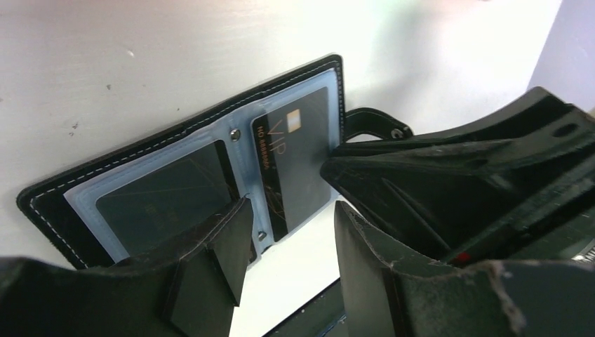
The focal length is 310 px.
Quick sanity check: is the dark card seen at (290, 131) closer than 0.069 metres to the end effector tips? Format: JSON
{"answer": true}
